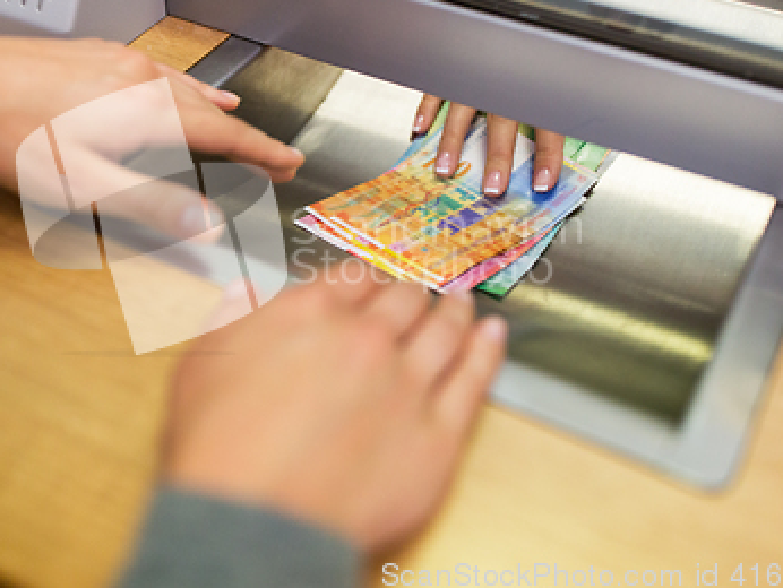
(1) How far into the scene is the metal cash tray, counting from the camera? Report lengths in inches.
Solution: roughly 20.9 inches
